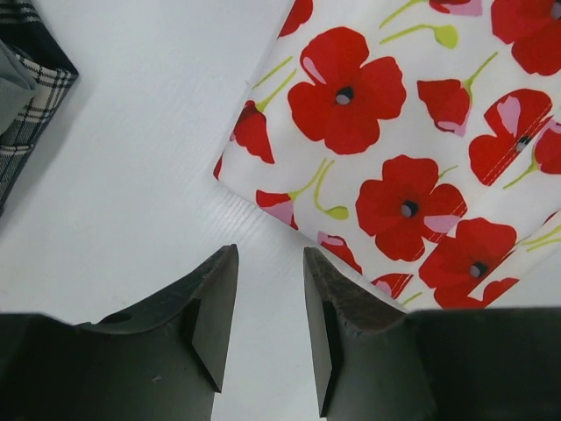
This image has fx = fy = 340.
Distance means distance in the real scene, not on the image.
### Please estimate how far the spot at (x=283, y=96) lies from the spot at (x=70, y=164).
165mm

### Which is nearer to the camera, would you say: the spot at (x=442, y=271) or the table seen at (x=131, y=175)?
the spot at (x=442, y=271)

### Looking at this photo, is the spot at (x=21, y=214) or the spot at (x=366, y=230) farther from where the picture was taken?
the spot at (x=21, y=214)

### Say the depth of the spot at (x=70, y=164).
245mm

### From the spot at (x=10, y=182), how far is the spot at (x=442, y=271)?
298mm

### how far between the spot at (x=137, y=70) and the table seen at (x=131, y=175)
71mm

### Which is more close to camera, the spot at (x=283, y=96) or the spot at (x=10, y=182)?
the spot at (x=283, y=96)

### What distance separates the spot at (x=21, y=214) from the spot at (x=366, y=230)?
255mm

